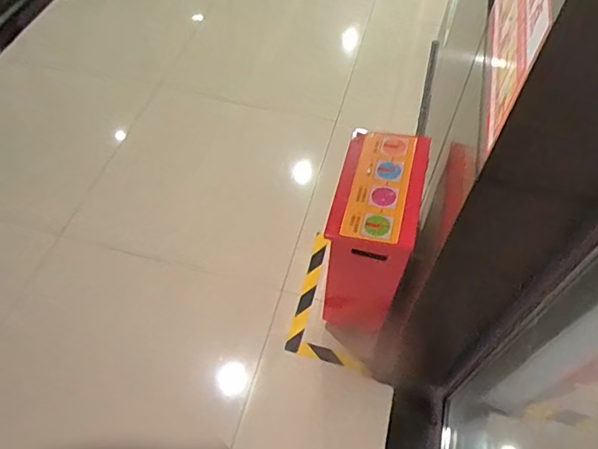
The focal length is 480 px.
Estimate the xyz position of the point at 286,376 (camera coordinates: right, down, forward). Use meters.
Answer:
(-0.037, 0.433, 1.378)

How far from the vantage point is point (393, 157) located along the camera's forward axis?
1.145 meters

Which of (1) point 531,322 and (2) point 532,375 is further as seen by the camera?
(2) point 532,375

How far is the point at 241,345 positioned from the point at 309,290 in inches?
10.06

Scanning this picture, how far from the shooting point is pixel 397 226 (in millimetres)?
1008

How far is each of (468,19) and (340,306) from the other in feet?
3.293

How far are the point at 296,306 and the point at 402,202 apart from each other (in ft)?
1.789

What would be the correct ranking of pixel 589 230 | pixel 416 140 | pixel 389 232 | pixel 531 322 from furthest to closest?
1. pixel 416 140
2. pixel 389 232
3. pixel 531 322
4. pixel 589 230

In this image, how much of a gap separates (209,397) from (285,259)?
0.469 metres

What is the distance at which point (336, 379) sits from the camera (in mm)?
1377

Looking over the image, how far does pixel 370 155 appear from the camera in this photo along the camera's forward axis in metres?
1.123

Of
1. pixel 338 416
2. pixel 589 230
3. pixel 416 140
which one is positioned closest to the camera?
pixel 589 230

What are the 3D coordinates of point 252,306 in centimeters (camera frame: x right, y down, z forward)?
(-14.0, 24.7, 144.7)

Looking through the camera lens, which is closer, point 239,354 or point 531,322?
point 531,322

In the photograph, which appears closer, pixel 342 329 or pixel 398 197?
pixel 398 197

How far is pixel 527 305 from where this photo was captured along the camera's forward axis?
826 mm

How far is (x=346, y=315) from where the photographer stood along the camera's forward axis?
138.7 cm

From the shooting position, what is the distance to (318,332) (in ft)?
4.571

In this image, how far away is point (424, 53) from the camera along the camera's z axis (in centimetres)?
226.4

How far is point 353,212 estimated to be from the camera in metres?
1.036

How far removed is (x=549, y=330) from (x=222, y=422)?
96.5cm

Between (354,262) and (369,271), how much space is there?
53 millimetres

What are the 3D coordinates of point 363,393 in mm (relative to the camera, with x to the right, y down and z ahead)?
(180, 473, 1351)
